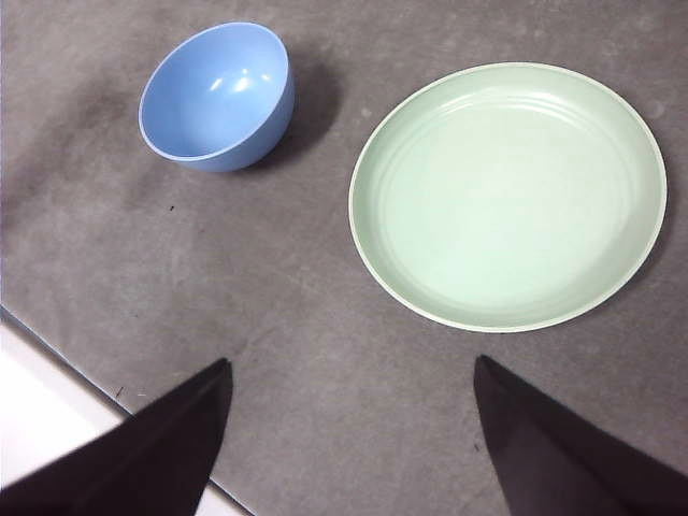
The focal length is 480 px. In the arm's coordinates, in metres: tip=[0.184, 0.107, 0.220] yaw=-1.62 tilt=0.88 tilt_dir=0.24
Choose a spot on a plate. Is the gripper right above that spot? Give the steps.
Plate: pixel (507, 195)
Going straight down, the gripper lands at: (459, 447)
Error right in the image ≈ 0.050 m
Error up in the image ≈ 0.163 m
Image right, in the arm's axes = (cos(yaw), sin(yaw)) = (cos(-1.62), sin(-1.62)) = (-0.049, -0.999)
Image up, in the arm's axes = (-sin(yaw), cos(yaw)) = (0.999, -0.049)
Move = error right × image right + error up × image up = 0.050 × (-0.049, -0.999) + 0.163 × (0.999, -0.049) = (0.160, -0.058) m
Goal = tip + move = (0.184, 0.107) + (0.160, -0.058) = (0.344, 0.049) m
Length of the move = √(0.160² + (-0.058)²) = 0.170 m
Lined up (within 0.02 m)? 0.170 ≥ 0.02, so no
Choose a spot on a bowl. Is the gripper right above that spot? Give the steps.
Bowl: pixel (217, 97)
Going straight down, the gripper lands at: (459, 447)
Error right in the image ≈ -0.185 m
Error up in the image ≈ 0.298 m
Image right, in the arm's axes = (cos(yaw), sin(yaw)) = (cos(-1.62), sin(-1.62)) = (-0.049, -0.999)
Image up, in the arm's axes = (-sin(yaw), cos(yaw)) = (0.999, -0.049)
Move = error right × image right + error up × image up = -0.185 × (-0.049, -0.999) + 0.298 × (0.999, -0.049) = (0.307, 0.170) m
Goal = tip + move = (0.184, 0.107) + (0.307, 0.170) = (0.491, 0.277) m
Length of the move = √(0.307² + 0.170²) = 0.351 m
Lined up (within 0.02 m)? 0.351 ≥ 0.02, so no
